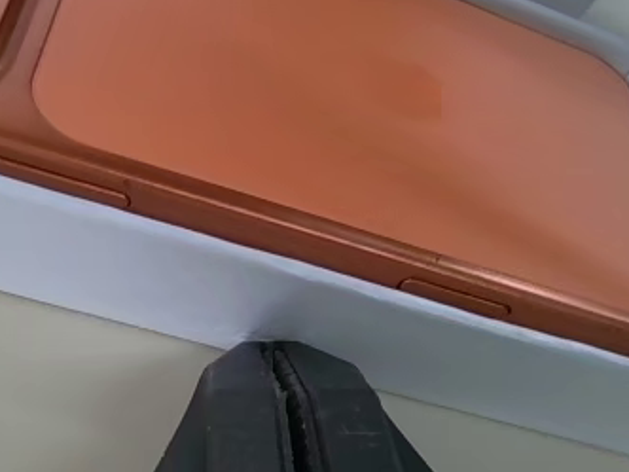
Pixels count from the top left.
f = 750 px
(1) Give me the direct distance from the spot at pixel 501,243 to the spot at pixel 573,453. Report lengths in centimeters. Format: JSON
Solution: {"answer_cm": 4.1}
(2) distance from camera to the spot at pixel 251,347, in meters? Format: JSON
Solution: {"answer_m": 0.089}
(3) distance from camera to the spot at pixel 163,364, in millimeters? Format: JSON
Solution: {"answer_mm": 98}
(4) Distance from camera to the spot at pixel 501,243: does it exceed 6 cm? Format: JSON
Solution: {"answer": true}
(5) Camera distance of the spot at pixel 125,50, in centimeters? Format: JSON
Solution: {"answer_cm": 10.1}
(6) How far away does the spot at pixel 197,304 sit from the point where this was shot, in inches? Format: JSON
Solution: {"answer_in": 3.7}
